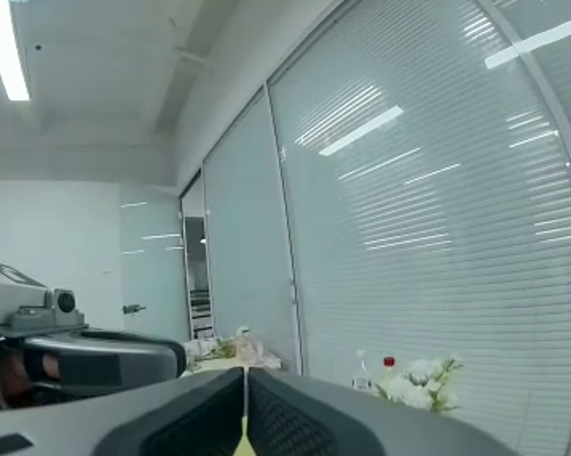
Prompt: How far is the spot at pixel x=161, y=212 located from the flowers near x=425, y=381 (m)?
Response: 3.09

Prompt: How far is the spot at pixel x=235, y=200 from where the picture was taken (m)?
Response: 1.71

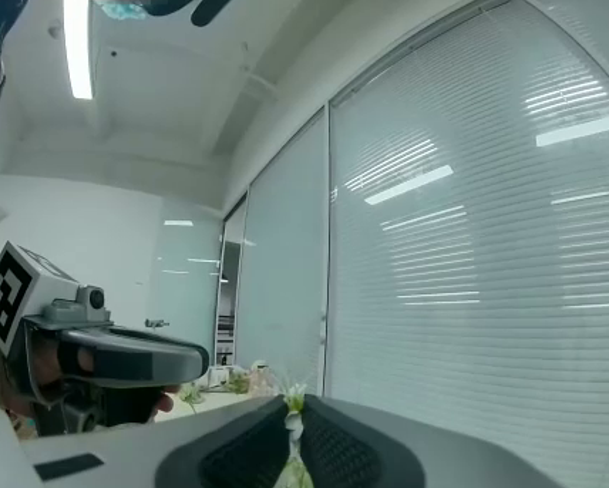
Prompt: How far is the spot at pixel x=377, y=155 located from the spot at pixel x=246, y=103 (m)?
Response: 2.36

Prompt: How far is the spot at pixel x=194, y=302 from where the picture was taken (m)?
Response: 2.35

